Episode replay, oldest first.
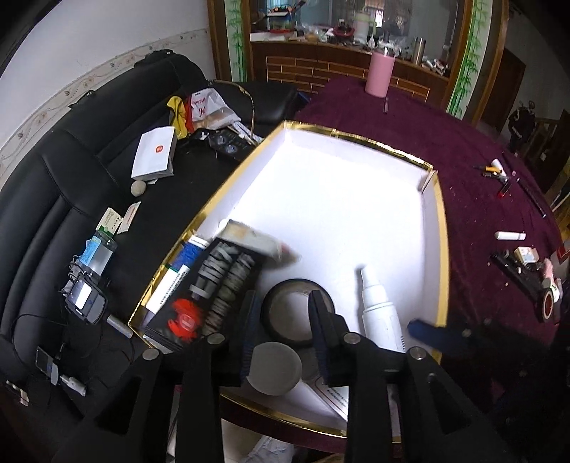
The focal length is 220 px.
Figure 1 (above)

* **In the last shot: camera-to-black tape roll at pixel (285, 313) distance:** 16.3 centimetres.
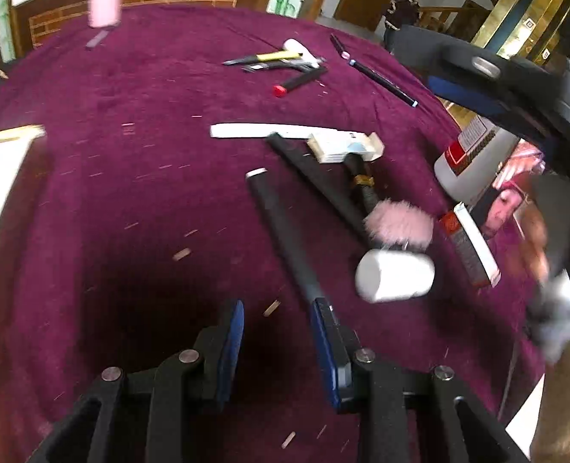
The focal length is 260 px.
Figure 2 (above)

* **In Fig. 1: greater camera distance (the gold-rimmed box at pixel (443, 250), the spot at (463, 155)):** The spot at (463, 155).
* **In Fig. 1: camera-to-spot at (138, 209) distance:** 69.9 centimetres.
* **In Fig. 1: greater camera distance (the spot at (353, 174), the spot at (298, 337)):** The spot at (353, 174).
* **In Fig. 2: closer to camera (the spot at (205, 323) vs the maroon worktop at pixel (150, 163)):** The spot at (205, 323).
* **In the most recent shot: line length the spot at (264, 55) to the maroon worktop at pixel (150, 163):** 24.5 centimetres.
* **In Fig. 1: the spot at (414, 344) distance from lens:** 15.2 centimetres.
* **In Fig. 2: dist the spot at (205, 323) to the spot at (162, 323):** 2.6 centimetres.
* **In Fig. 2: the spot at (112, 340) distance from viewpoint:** 12.0 centimetres.
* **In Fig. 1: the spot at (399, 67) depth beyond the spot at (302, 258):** 57.0 centimetres.
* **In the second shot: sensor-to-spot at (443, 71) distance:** 6.9 centimetres.
